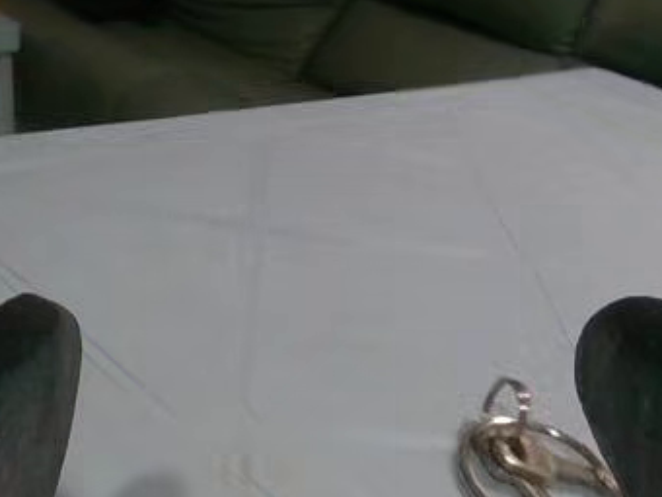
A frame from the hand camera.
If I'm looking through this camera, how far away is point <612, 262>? approximately 37.6 cm
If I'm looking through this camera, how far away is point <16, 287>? approximately 22.7 cm
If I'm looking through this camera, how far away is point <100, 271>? approximately 24.8 cm
